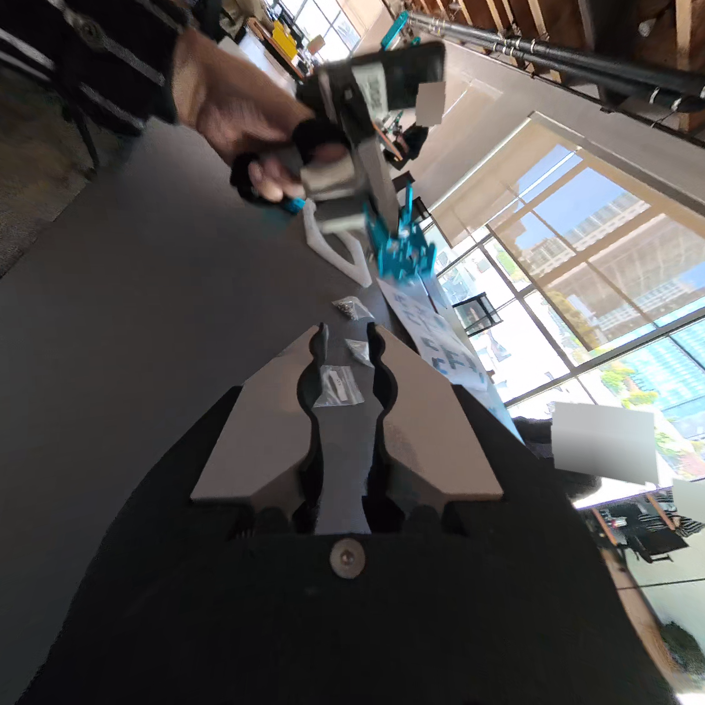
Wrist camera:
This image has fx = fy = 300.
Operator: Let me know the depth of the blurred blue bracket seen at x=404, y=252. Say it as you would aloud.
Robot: nineteen centimetres
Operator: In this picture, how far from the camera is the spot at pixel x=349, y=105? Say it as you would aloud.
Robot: twenty centimetres
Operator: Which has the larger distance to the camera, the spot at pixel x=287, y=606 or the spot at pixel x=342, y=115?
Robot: the spot at pixel x=342, y=115
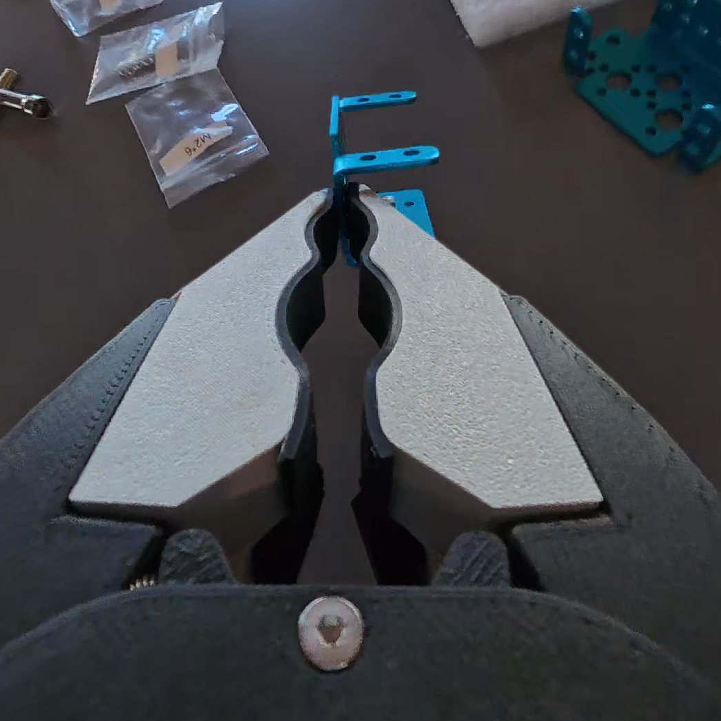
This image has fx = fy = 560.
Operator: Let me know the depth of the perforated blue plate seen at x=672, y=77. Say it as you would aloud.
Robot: seventeen centimetres
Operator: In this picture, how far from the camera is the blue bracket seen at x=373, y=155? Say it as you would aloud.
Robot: twelve centimetres
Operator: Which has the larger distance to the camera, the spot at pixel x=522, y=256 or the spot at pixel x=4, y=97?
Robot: the spot at pixel x=4, y=97
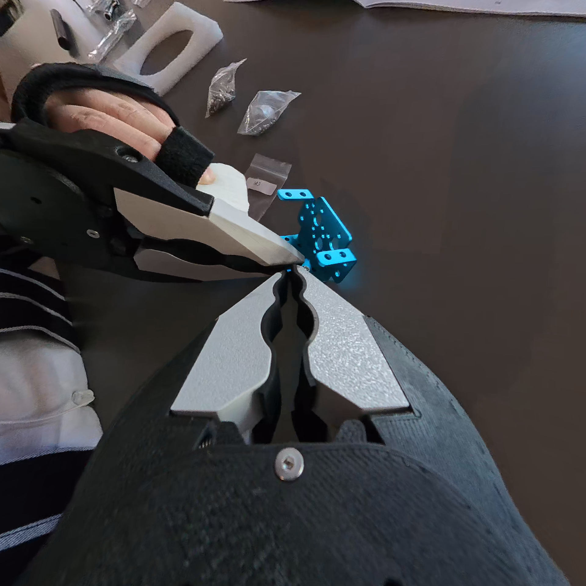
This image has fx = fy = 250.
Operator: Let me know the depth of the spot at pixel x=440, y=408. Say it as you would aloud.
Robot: six centimetres
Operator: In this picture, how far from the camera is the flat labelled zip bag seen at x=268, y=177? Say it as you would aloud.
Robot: twenty centimetres
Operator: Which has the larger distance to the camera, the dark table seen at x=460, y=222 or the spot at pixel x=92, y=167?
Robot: the dark table seen at x=460, y=222
